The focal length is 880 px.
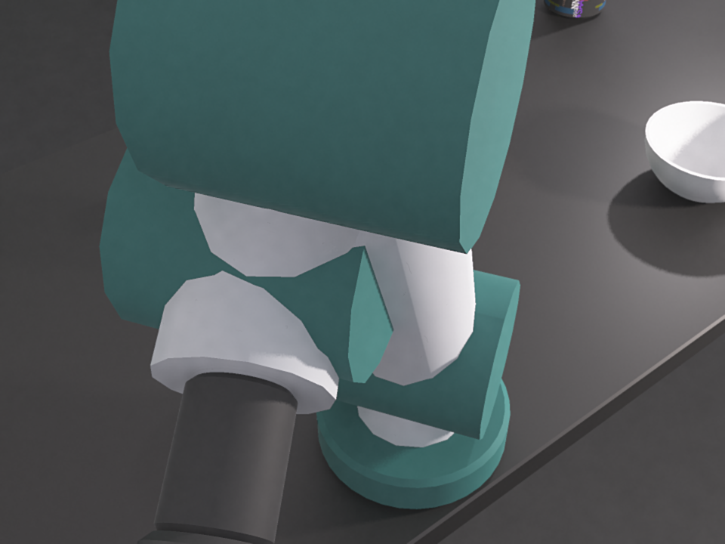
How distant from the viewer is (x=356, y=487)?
60.1 cm

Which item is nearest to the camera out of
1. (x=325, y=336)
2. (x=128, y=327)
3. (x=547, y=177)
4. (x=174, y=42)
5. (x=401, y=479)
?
(x=174, y=42)

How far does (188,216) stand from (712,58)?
2.687 feet

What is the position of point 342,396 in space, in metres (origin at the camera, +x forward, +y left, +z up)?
(0.560, 0.013, -0.079)

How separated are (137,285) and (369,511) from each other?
0.955 feet

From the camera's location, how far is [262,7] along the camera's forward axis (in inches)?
10.01

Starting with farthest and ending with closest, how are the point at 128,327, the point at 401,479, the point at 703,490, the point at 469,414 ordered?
the point at 703,490
the point at 128,327
the point at 401,479
the point at 469,414

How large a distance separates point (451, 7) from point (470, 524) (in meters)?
1.243

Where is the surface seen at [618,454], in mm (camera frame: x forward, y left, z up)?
(1470, -430, -306)

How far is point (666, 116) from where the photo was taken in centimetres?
84.3

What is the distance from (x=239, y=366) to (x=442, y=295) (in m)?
0.115

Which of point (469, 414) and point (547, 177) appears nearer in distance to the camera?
point (469, 414)

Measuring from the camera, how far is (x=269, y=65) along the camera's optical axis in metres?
0.255

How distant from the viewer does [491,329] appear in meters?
0.517

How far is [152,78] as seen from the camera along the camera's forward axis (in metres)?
0.268

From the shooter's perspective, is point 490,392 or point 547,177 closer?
point 490,392

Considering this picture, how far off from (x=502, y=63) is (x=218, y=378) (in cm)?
17.0

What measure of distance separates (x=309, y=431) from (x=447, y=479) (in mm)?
118

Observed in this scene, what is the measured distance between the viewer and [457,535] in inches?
53.96

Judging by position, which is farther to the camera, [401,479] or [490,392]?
[401,479]

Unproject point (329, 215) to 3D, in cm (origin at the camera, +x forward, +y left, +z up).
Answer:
(28.9, 1.1, 1.9)

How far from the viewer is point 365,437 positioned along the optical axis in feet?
1.968

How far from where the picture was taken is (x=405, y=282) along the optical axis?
38.2 cm
